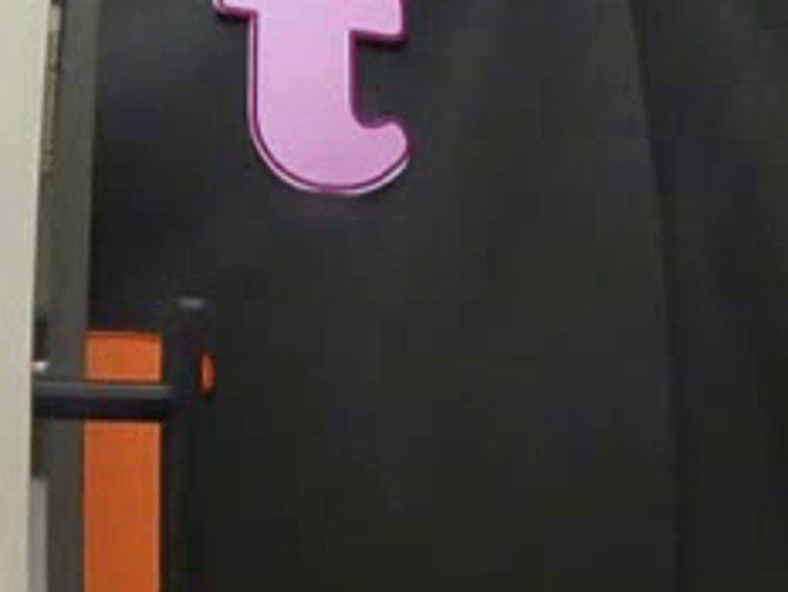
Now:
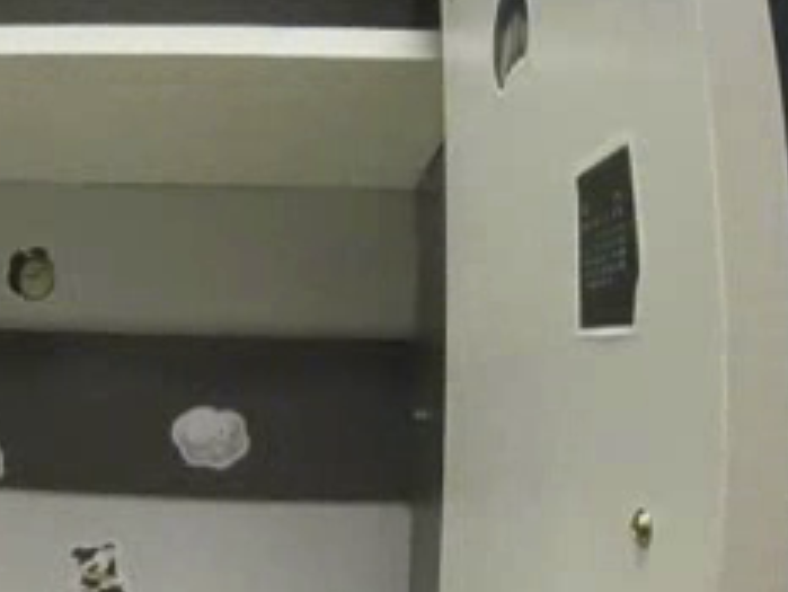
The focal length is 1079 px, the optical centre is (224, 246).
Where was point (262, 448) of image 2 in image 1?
out of view
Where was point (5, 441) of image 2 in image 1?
out of view
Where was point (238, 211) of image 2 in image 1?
out of view
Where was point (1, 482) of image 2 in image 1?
out of view
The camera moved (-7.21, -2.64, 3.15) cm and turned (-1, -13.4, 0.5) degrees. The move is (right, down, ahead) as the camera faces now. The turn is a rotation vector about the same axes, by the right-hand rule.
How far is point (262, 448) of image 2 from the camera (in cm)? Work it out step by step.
In image 1: out of view, so can't triangulate
Estimated depth ≈ 62.8 cm
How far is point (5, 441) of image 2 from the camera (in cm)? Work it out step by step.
In image 1: out of view, so can't triangulate
Estimated depth ≈ 62.7 cm
